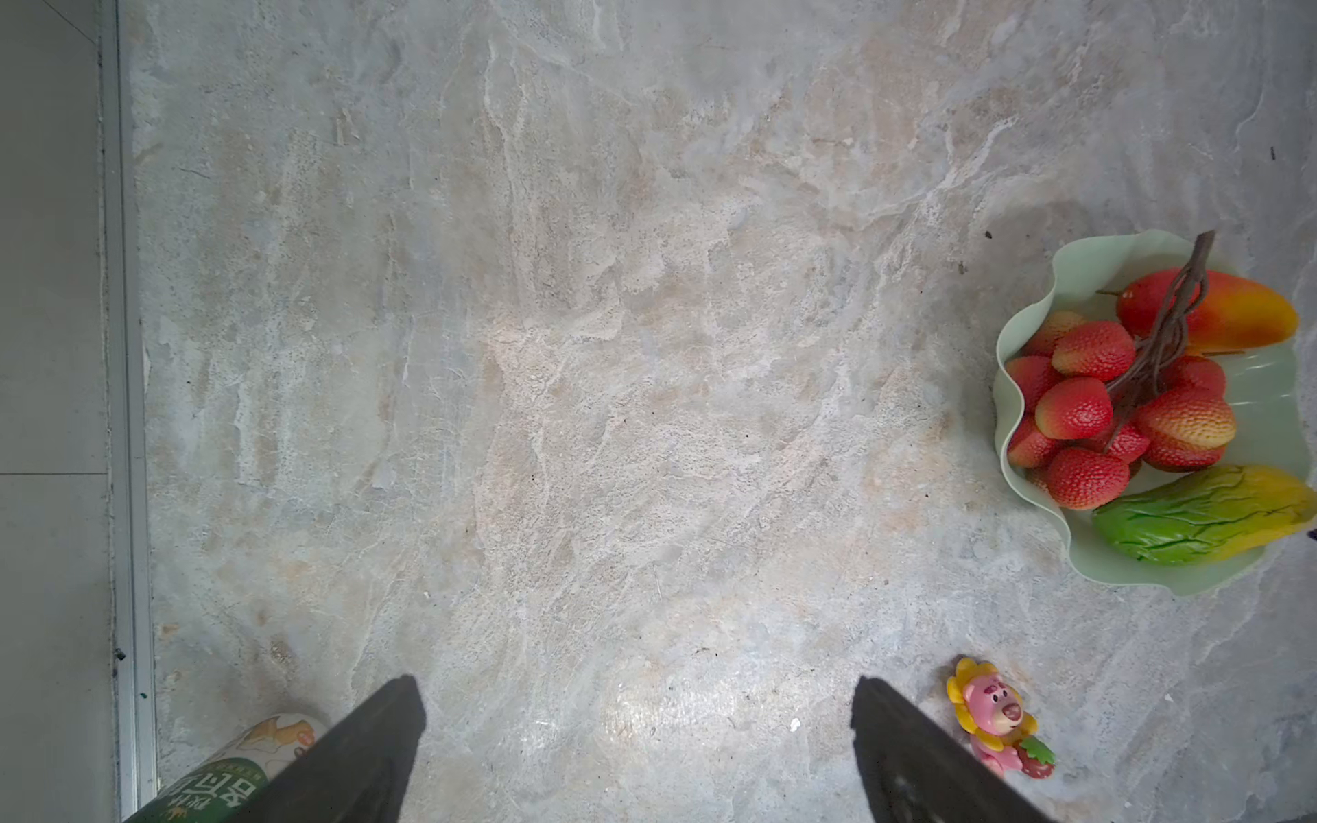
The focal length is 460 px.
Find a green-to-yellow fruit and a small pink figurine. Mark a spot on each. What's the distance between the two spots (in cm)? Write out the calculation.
Green-to-yellow fruit: pixel (1177, 518), depth ≈ 30.8 cm
Small pink figurine: pixel (994, 718), depth ≈ 32.1 cm
Gap in the image plane ≈ 17.3 cm
Depth gap = 32.1 − 30.8 = 1.3 cm
Straight-line distance = √(gap in the image plane² + depth gap²) = √(17.3² + 1.3²) = 17.3 cm
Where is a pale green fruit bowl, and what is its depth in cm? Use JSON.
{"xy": [1095, 264], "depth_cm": 34.1}
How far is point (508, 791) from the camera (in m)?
0.303
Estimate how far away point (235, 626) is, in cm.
28.8
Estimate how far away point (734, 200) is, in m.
0.343
